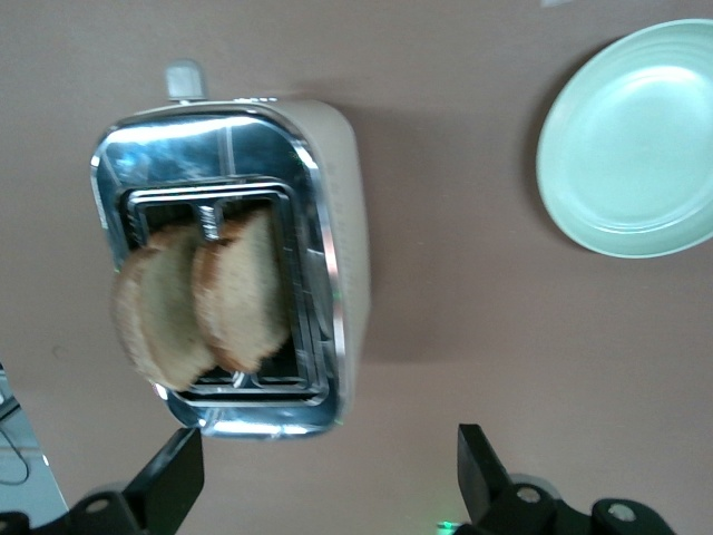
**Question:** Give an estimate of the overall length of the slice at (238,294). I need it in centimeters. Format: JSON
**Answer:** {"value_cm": 9.7}

